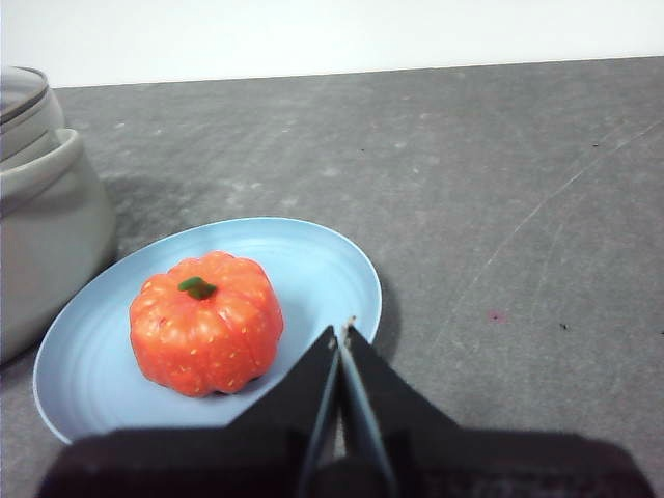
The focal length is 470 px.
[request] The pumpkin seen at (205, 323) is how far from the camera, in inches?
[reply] 8.9 inches
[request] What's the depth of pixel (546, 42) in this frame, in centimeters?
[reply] 65.7 centimeters
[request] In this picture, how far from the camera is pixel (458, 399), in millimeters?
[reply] 240 millimeters
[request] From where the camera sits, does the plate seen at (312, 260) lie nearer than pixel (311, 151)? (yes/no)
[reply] yes
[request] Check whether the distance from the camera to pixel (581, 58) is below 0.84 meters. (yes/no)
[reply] yes
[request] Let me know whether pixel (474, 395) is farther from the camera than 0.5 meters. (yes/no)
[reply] no
